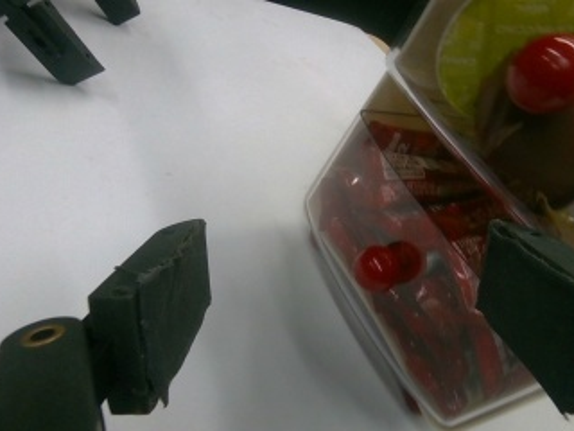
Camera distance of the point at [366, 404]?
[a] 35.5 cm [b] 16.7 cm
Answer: [b]
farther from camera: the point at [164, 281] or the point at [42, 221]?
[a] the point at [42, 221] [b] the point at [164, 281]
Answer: [a]
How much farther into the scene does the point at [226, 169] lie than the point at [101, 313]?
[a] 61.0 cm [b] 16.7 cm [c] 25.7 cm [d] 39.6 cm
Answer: [b]
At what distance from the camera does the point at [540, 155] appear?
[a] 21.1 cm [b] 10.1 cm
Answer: [b]
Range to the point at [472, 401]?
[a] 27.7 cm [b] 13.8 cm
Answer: [b]
